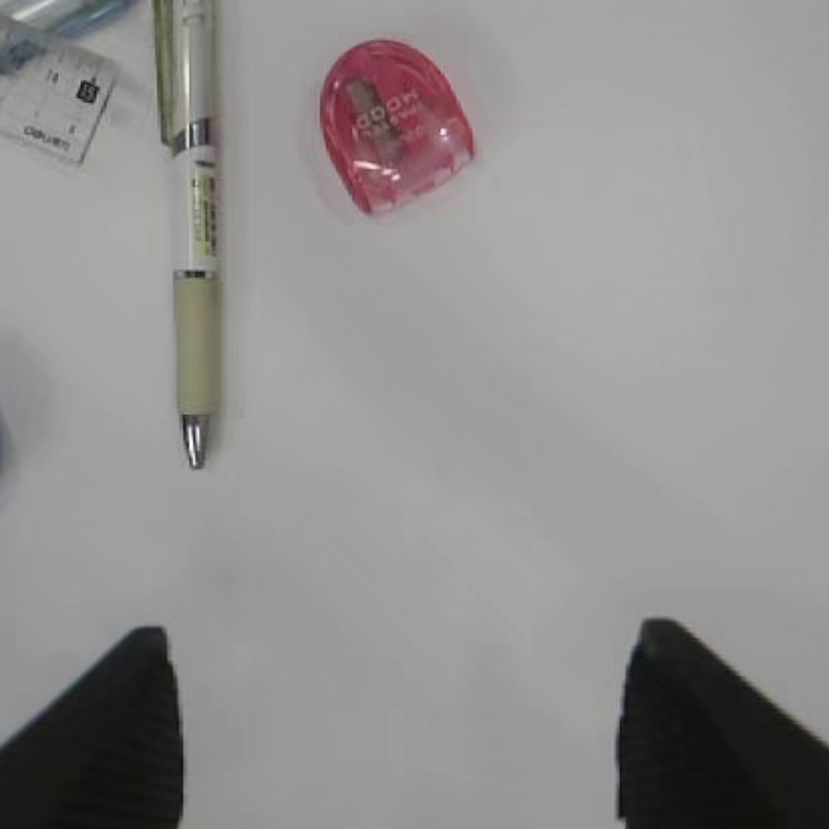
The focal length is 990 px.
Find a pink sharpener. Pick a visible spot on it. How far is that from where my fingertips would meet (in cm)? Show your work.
Where the fingertips would meet: at (397, 651), depth ≈ 12.1 cm
Pink sharpener: at (397, 123), depth ≈ 26.5 cm
Forward = object depth − fingertip depth = 26.5 − 12.1 = 14.4 cm
Right of the fingertips ≈ -0.1 cm
Down from the fingertips ≈ -11.1 cm
Distance = √(forward² + right² + down²) = √(14.4² + (-0.1)² + (-11.1)²) = 18.2 cm
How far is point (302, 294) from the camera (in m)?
0.283
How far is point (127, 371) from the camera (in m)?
0.283
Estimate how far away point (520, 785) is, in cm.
30.2
